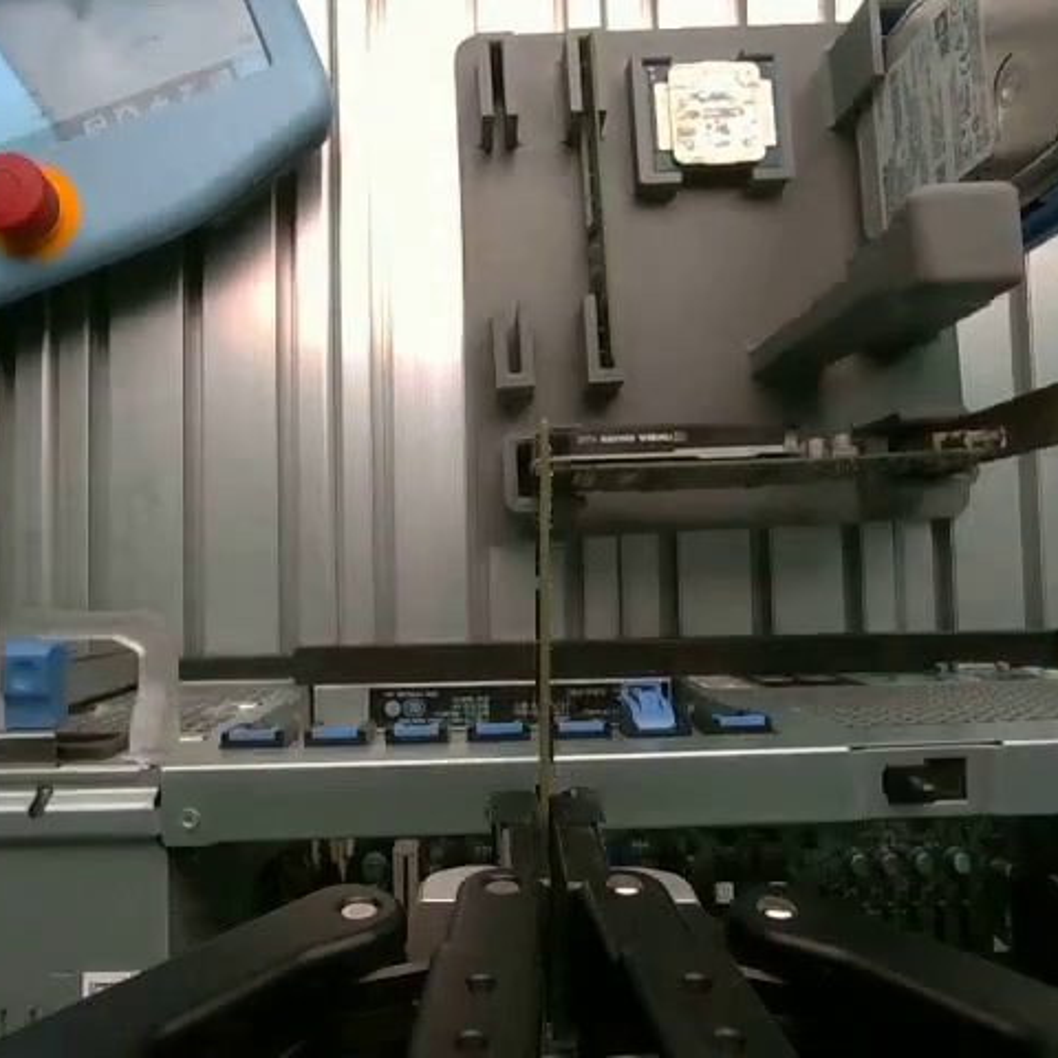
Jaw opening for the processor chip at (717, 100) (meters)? 0.04 meters.
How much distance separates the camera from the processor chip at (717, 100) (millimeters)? 355 millimeters.
